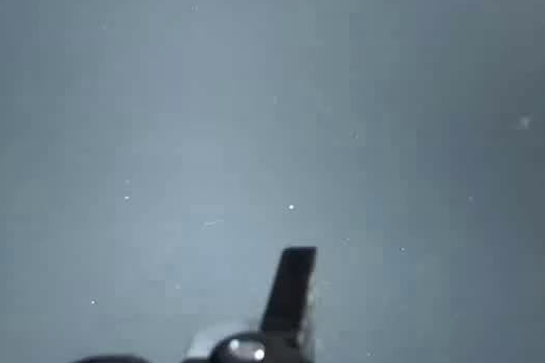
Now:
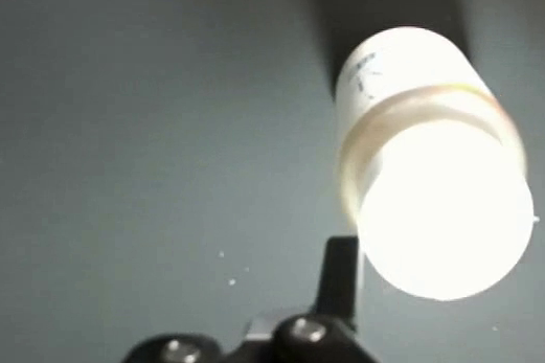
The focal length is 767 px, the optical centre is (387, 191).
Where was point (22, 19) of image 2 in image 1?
[66, 40]
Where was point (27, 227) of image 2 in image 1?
[27, 140]
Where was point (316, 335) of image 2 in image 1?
on the gripper
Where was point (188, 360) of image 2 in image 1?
on the gripper
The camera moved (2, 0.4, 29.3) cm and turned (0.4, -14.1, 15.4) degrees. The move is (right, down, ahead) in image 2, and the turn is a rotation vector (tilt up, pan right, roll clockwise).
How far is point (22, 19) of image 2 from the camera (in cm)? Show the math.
In image 1: (66, 40)
Lens distortion: small
With the camera's turn undone = (66, 40) rotated by (-0.4, 14.1, -15.4) degrees = (244, 116)
Parallax in x = 244 - 22 = 222 px
Pixels from centre = 244 - 387 = -143 px
Depth = (focal length * move right - pixels from centre * move ahead) / parallax = (767 * 2 - (-143) * 29.3) / 222 = (1534 - (-4189.9)) / 222 = 5723.9 / 222 = 25.8 cm
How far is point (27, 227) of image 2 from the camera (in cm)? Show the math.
In image 1: (27, 140)
Lens distortion: small
With the camera's turn undone = (27, 140) rotated by (-0.4, 14.1, -15.4) degrees = (235, 215)
Parallax in x = 235 - 27 = 208 px
Pixels from centre = 235 - 387 = -152 px
Depth = (focal length * move right - pixels from centre * move ahead) / parallax = (767 * 2 - (-152) * 29.3) / 208 = (1534 - (-4453.6)) / 208 = 5987.6 / 208 = 28.8 cm
